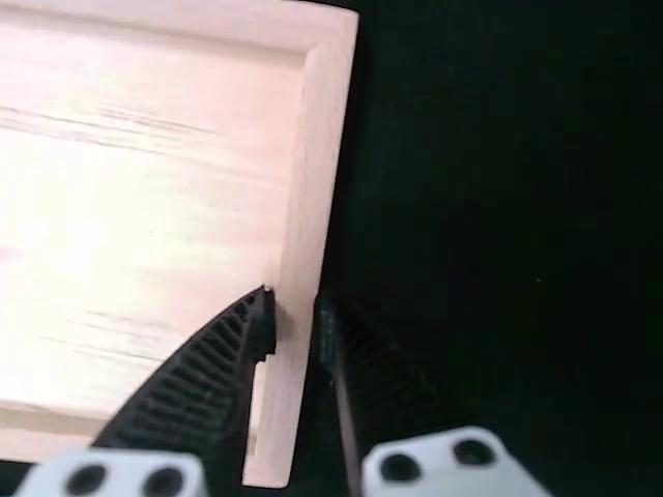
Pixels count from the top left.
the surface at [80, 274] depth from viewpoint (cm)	12.0
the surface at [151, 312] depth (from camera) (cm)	12.3
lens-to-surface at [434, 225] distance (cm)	12.5
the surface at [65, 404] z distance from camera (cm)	13.0
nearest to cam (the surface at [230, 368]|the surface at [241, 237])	surface at [230, 368]
